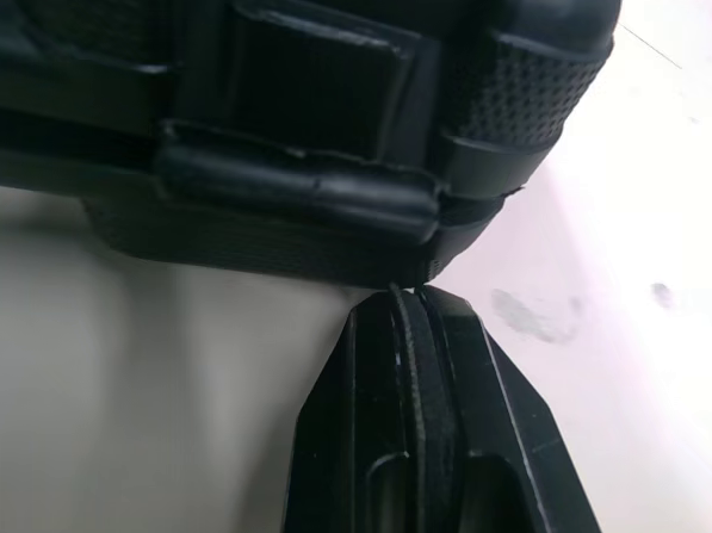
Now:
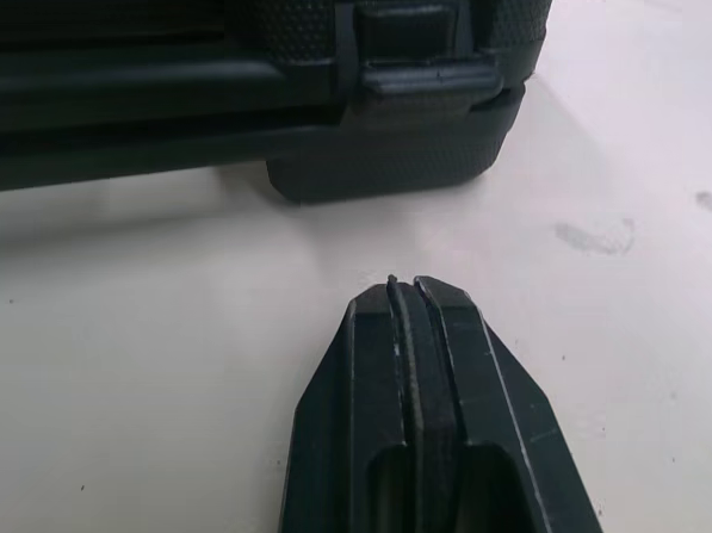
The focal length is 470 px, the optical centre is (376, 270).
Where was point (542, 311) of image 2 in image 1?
hidden
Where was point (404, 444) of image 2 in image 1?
on the gripper
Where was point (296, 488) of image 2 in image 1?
on the gripper
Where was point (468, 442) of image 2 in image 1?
on the gripper
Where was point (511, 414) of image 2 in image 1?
on the gripper
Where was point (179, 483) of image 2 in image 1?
out of view
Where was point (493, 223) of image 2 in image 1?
hidden
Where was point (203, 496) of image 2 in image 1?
out of view
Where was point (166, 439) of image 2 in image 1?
out of view
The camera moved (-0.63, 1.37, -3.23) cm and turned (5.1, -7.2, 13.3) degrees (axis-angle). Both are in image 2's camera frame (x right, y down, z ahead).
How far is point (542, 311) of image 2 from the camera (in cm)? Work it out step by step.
Same point in image 1: hidden, so can't triangulate
Depth: about 11.6 cm
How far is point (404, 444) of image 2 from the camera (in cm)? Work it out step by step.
Same point in image 1: it moves with the camera, so can't triangulate
Depth: about 5.7 cm
